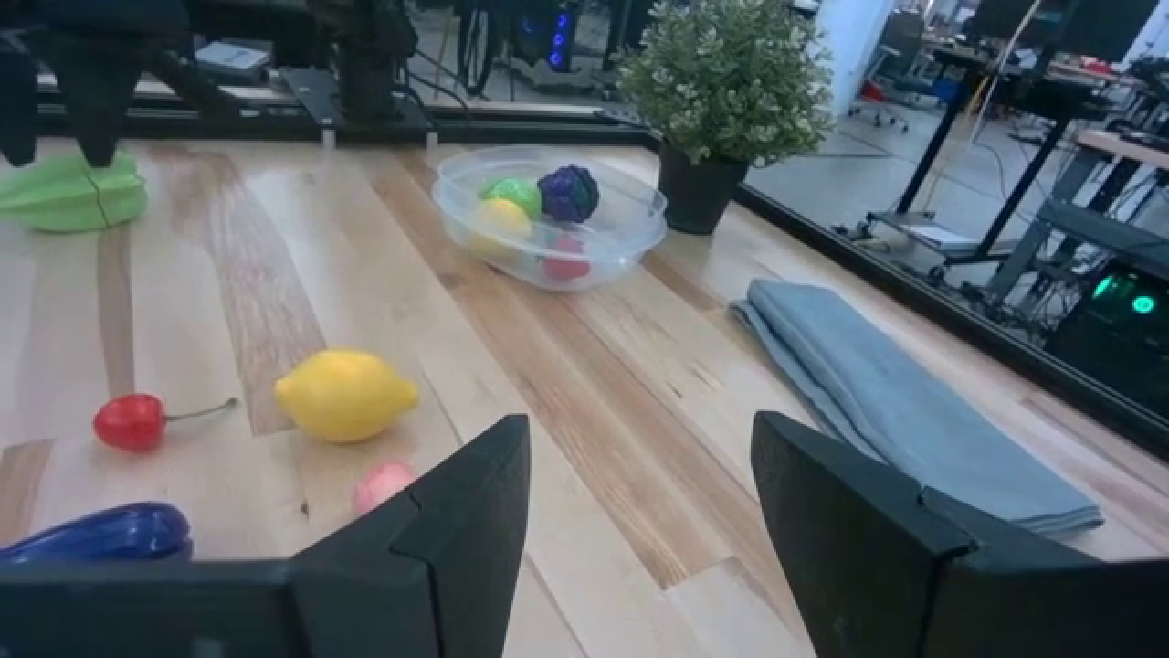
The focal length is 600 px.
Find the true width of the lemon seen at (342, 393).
0.045 m
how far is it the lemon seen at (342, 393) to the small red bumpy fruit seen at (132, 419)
0.084 m
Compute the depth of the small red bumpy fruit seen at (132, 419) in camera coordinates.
0.245 m
